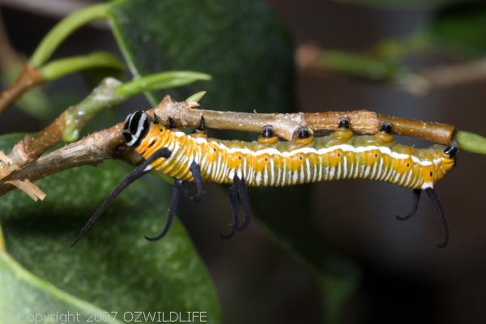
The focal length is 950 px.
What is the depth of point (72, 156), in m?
0.142
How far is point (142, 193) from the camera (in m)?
0.173
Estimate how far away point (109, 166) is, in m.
0.169
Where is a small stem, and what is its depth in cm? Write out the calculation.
Position in the image: (302, 119)
Opposite edges: (156, 112), (453, 129)
Size in pixels = √((453 - 156)² + (129 - 112)²) = 297 px
Physical size ≈ 4.6 cm
Distance from the camera = focal length × physical size / size in pixels = 950 × 4.6 / 297 = 14.7 cm
